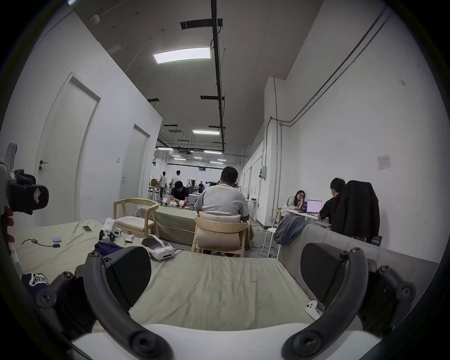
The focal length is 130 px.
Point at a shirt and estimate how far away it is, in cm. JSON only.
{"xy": [222, 200], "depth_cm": 130.8}
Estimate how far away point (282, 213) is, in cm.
275.4
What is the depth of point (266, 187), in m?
3.848
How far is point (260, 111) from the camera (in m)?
6.331
